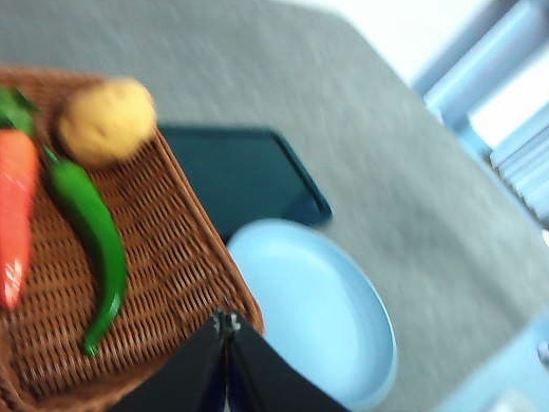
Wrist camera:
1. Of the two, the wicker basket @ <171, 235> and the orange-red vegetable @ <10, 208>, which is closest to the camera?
That would be the orange-red vegetable.
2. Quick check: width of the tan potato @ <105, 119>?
My estimate is 8.5cm.
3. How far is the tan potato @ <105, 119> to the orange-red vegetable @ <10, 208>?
The distance is about 10.4cm.
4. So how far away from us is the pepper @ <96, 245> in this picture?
Looks like 36.6cm.
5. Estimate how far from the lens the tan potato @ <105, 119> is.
Around 39.0cm.
